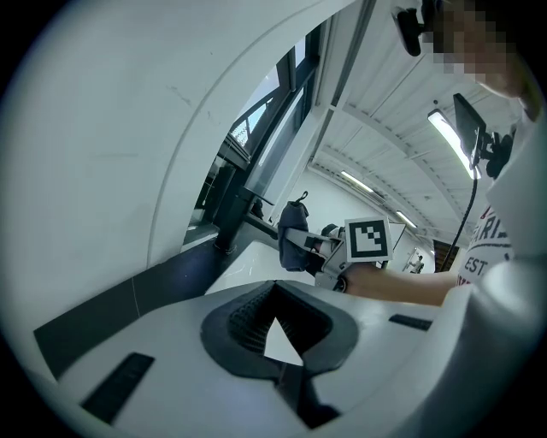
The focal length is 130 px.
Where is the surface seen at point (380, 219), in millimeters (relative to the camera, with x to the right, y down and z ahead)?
(151, 3, 152)

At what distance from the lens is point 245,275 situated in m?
0.348

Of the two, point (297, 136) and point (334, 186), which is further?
point (334, 186)

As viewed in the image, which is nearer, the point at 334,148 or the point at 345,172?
the point at 334,148

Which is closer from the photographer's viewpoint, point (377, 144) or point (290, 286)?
point (290, 286)

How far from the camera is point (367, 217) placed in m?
0.163

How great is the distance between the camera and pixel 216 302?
0.222 feet

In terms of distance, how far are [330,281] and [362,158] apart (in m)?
3.893

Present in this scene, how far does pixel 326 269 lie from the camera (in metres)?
0.181

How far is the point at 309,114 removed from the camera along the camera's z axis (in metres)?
1.670

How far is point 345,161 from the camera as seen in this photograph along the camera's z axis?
3.297m

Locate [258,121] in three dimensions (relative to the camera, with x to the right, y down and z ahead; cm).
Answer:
(-11.4, -74.0, 85.3)

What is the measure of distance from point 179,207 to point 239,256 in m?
0.218

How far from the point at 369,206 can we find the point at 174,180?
223.11 inches

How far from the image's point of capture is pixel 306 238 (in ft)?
0.743

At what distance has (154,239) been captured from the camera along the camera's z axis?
7.22 inches

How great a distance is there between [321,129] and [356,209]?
10.590ft

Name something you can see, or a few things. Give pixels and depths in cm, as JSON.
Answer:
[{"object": "cloth", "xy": [292, 218], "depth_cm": 26.1}, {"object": "faucet", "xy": [235, 217], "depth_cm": 32.3}, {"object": "sink", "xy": [248, 257], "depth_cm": 42.4}]
